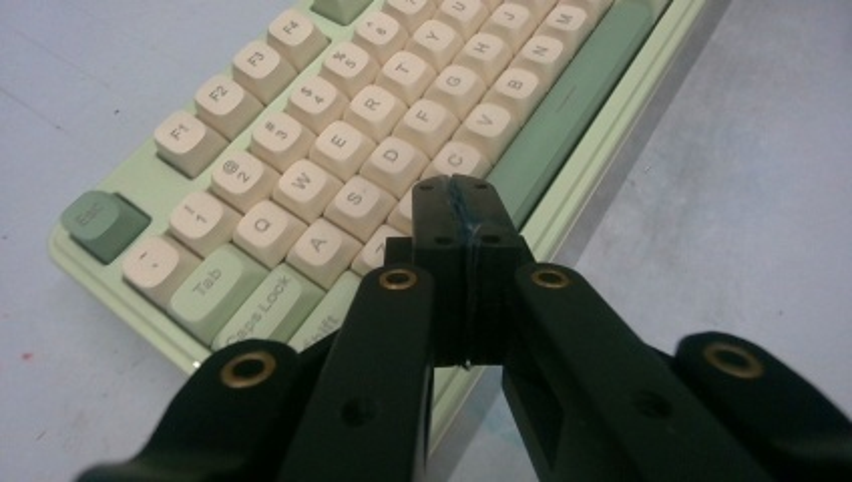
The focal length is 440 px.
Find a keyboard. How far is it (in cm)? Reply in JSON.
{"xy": [332, 129], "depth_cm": 14.9}
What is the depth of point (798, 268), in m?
0.14
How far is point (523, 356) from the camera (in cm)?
7.9
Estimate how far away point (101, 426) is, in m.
0.14
